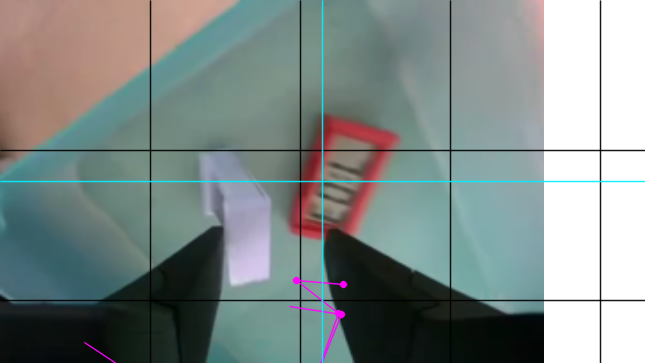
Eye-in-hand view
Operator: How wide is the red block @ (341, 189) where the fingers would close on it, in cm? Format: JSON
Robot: {"value_cm": 3.8}
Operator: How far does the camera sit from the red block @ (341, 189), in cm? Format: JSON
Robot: {"value_cm": 16.6}
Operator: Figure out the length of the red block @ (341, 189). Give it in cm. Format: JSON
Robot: {"value_cm": 6.4}
